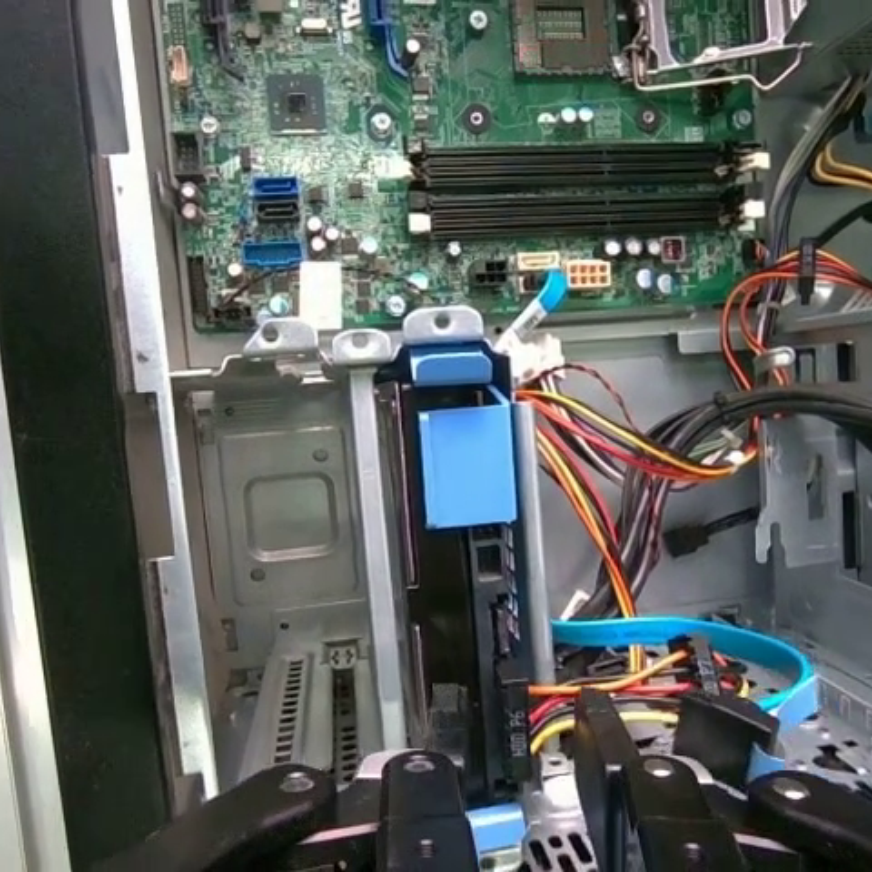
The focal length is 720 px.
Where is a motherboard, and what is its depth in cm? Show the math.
Position in the image: (382, 158)
Endpoints: (171, 165), (743, 165)
Span in pixels = 743 - 171 = 572 px
Physical span ~ 23.3 cm
Depth = focal length * physical span / span in pixels = 720 * 23.3 / 572 = 29.3 cm
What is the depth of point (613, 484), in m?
0.317
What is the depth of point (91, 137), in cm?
13.0
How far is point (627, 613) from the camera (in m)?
0.258
